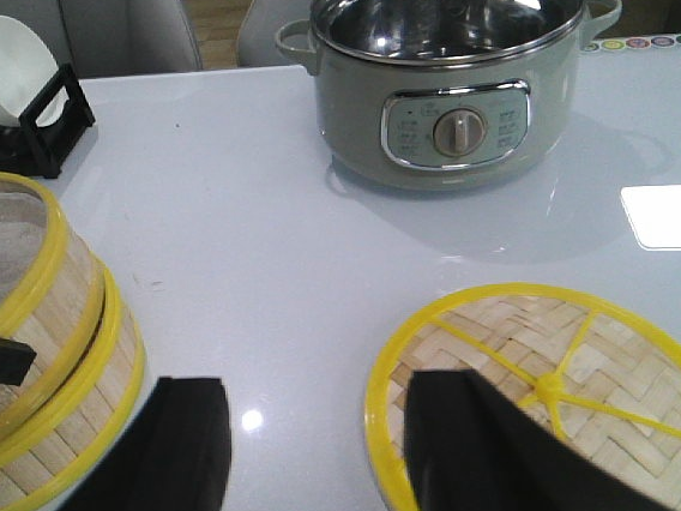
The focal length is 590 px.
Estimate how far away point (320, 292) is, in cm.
49.6
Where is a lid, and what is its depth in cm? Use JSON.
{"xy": [393, 23], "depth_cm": 58.8}
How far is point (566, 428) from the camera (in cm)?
34.4
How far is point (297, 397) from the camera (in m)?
0.42
